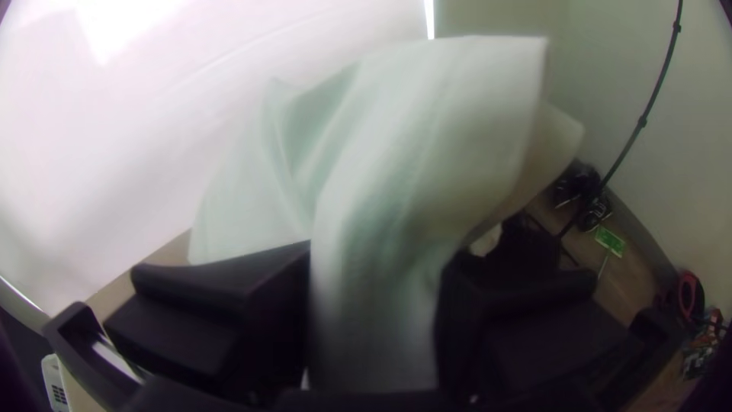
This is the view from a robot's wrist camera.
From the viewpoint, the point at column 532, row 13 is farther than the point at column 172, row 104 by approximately 11.5 inches.
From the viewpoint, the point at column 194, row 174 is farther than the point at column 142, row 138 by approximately 4.4 inches.
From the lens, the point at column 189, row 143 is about 17.6 inches away.
